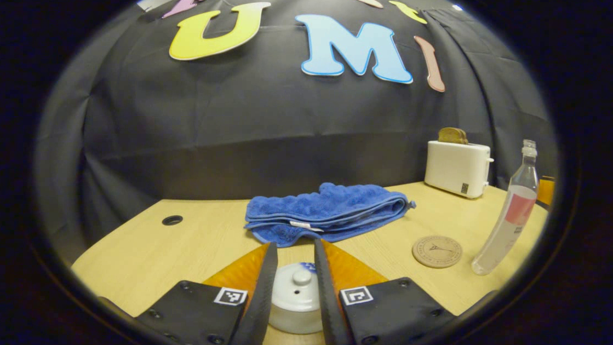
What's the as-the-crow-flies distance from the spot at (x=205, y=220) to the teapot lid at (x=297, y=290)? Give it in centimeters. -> around 34.6 centimeters
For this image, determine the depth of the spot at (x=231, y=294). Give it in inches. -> around 2.4 inches
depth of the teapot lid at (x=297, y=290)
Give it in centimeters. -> around 8.8 centimeters
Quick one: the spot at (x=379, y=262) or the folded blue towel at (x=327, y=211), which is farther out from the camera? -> the folded blue towel at (x=327, y=211)
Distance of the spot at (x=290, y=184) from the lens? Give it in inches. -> around 19.2 inches
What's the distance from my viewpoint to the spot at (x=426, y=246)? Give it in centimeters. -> around 21.3 centimeters
